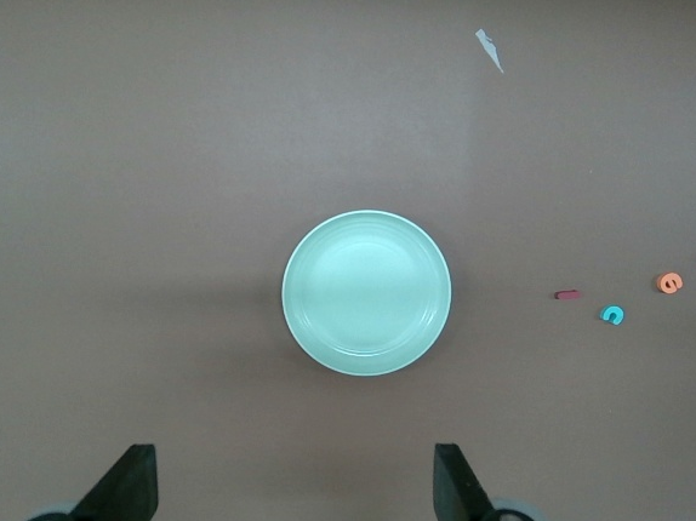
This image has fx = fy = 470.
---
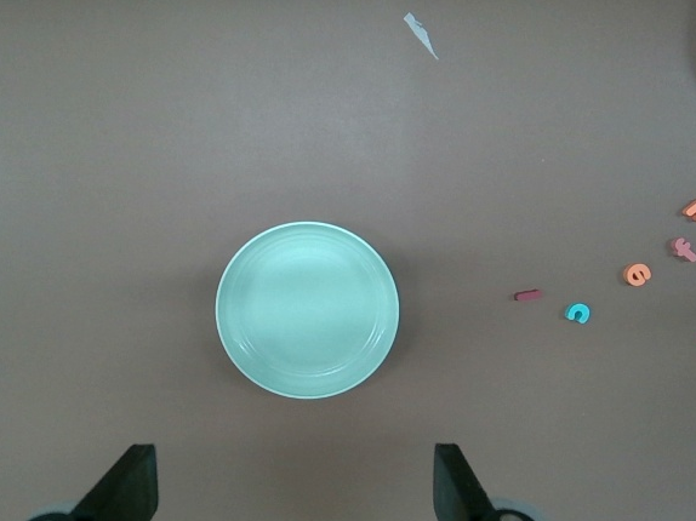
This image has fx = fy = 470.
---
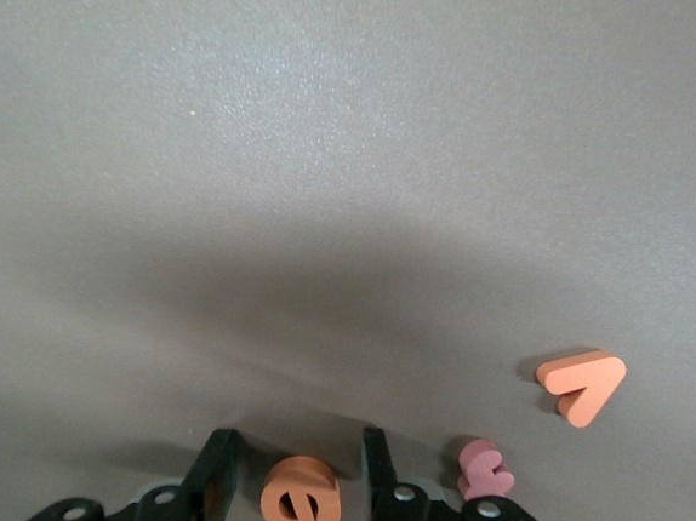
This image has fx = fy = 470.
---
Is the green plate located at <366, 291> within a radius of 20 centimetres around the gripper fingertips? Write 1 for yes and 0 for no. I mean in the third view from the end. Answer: 0
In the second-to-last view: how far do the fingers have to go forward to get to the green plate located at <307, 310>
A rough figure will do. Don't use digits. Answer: Thirty-six centimetres.
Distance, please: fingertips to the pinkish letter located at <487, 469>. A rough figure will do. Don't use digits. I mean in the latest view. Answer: Six centimetres.
